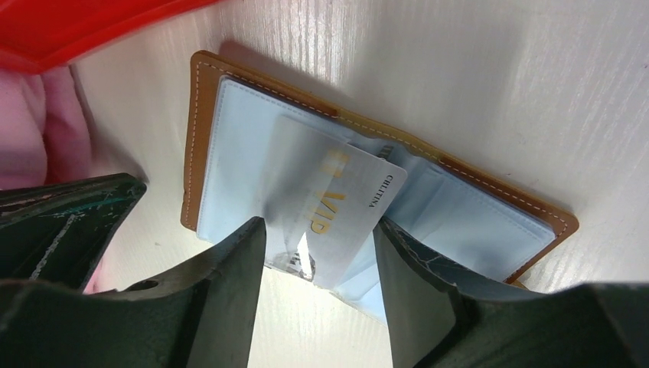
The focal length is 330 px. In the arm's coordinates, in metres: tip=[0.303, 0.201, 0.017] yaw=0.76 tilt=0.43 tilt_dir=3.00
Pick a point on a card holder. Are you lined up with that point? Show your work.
Card holder: pixel (539, 224)
Going straight down, the gripper lands at: (322, 216)
Offset right in the picture ≈ 0.088 m
Offset up in the picture ≈ 0.011 m (measured parallel to the ground, though from here the point appears below the landing spot)
Picture right, in the arm's axes = (cos(yaw), sin(yaw)) = (cos(0.76), sin(0.76)) = (0.725, 0.689)
Picture up, in the arm's axes = (-sin(yaw), cos(yaw)) = (-0.689, 0.725)
Move = offset right × picture right + offset up × picture up = 0.088 × (0.725, 0.689) + 0.011 × (-0.689, 0.725) = (0.056, 0.069) m
New position = tip + move = (0.303, 0.201) + (0.056, 0.069) = (0.359, 0.270) m
Distance to move = √(0.056² + 0.069²) = 0.089 m
Lined up (within 0.02 m)? 0.089 ≥ 0.02, so no
